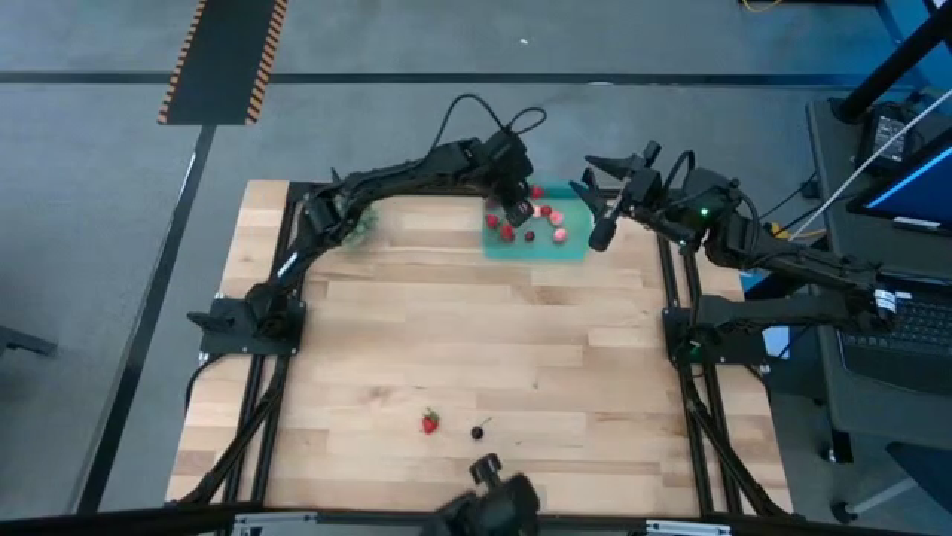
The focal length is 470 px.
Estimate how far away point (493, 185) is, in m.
0.93
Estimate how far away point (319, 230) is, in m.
0.77
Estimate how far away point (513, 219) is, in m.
0.95
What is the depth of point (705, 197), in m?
0.62
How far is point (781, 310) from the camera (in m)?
0.81
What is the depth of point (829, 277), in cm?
67.3
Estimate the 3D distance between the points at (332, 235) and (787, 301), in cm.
78.4
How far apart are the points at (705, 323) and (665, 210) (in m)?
0.32
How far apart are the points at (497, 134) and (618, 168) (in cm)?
23.0
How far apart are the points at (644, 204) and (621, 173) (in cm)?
11.3
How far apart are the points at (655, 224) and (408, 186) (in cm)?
40.4
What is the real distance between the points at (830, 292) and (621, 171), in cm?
39.5
